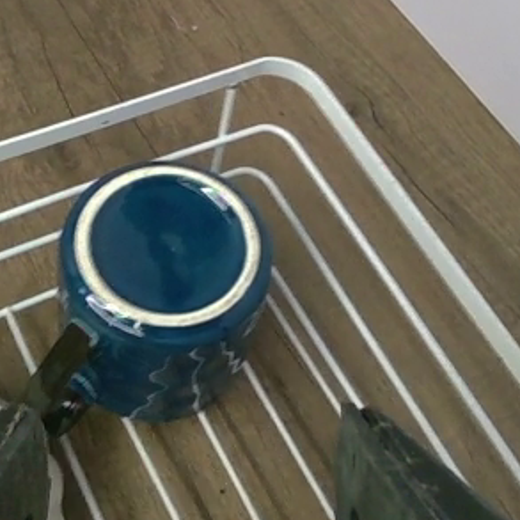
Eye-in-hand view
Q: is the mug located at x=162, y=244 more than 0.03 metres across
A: Yep
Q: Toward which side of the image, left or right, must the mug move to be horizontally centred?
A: right
